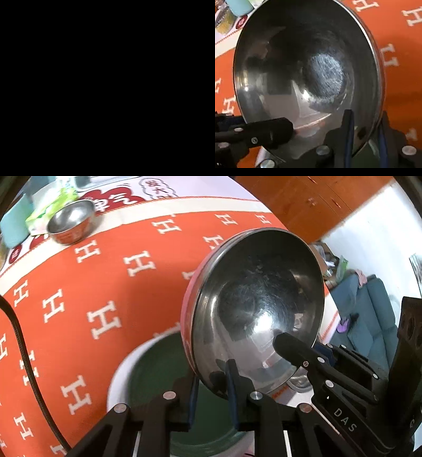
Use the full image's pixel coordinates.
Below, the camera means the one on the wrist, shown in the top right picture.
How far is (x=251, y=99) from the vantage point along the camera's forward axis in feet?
0.527

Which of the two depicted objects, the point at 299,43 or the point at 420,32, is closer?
the point at 299,43

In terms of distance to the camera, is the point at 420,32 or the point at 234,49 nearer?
the point at 420,32

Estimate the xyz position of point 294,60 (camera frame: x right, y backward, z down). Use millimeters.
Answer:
(-22, -165, -21)

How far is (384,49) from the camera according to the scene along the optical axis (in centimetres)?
28.0

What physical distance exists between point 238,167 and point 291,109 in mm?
236

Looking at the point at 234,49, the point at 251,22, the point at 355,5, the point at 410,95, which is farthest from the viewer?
the point at 234,49

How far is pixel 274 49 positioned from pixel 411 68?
0.651 ft

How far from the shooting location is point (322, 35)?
0.471 ft

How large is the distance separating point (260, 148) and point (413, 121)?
25.2 centimetres

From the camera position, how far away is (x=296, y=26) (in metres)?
0.145

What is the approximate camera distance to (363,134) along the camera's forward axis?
4.25 inches

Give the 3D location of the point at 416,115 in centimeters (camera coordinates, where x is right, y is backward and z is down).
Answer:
(12.7, -21.3, 4.5)

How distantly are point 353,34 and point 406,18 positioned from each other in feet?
0.765

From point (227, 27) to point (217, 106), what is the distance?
11.61 inches

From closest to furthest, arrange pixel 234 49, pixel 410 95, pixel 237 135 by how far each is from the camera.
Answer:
pixel 237 135 → pixel 410 95 → pixel 234 49

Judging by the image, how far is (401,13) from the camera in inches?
11.75

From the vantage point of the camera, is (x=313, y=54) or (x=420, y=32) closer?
(x=313, y=54)

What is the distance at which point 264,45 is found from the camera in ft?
0.500

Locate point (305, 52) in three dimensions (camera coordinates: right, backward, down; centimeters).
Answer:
(-1.2, -15.9, -2.8)

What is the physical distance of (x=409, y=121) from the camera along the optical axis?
215 millimetres

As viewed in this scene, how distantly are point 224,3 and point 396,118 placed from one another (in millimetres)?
848

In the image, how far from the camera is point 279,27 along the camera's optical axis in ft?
0.474
